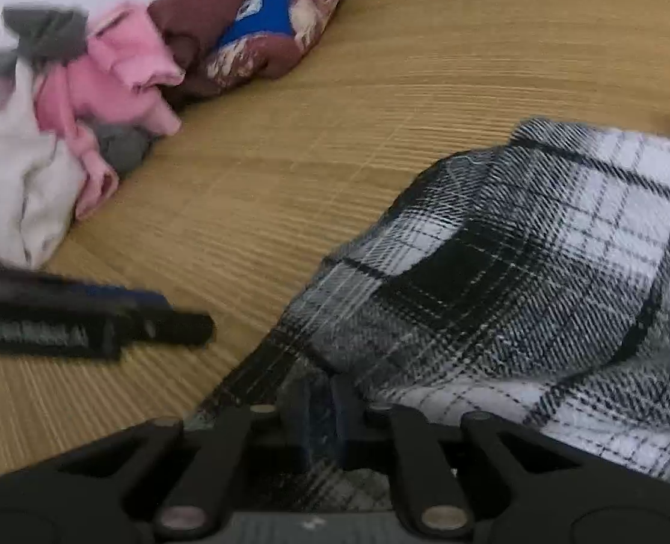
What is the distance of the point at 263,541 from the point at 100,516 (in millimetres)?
25

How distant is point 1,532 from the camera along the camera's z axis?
43 mm

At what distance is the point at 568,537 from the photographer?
0.161 ft

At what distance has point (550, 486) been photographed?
0.062 m

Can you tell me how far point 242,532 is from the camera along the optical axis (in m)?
0.054

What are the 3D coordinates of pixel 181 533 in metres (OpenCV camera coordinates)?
(-0.022, 0.037, 0.053)

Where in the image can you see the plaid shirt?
(549, 272)

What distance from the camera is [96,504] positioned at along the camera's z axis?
55 millimetres

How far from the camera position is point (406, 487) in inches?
2.62

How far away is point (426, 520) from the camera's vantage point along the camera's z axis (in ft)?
0.186

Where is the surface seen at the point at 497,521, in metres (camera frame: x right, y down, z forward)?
(0.025, 0.036, 0.055)

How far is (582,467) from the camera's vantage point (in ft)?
0.220

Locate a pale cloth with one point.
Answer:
[8, 193]
